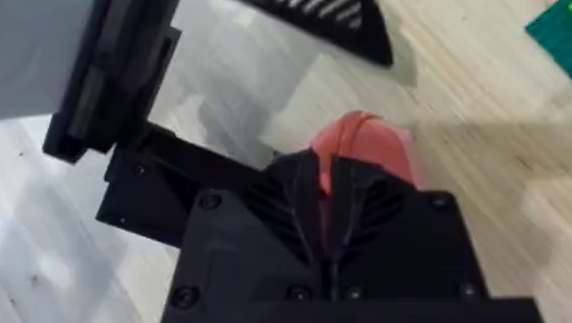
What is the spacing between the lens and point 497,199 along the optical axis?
28.5cm

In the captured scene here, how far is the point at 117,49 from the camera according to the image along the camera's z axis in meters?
0.181

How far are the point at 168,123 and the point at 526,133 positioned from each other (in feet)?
0.830

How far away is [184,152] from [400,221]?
0.387ft

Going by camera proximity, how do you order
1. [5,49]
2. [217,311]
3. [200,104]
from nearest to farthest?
[217,311], [5,49], [200,104]

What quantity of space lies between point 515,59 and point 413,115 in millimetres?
73

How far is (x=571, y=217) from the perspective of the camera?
272 mm

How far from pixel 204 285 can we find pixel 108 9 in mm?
109

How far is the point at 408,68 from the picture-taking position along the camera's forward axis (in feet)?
0.992

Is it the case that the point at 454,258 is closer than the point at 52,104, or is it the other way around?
the point at 454,258

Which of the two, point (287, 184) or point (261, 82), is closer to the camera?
point (287, 184)

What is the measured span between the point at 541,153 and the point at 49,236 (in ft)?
1.214

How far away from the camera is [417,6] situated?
30.1 centimetres

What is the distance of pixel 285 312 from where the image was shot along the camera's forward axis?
0.114 metres

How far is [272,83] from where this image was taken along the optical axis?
0.332m

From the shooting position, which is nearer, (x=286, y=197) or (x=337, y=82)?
(x=286, y=197)

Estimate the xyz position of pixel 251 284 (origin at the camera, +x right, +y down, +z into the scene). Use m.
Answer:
(-0.010, 0.036, 0.138)

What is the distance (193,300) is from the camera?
13.6 cm

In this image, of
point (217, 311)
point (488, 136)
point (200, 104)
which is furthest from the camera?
point (200, 104)

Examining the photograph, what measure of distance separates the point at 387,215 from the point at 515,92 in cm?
17.4

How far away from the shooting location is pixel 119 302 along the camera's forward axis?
14.48 inches

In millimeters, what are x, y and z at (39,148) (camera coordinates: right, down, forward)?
(-200, -12, 393)

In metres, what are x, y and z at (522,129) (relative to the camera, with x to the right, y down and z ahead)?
(0.150, -0.020, 0.281)
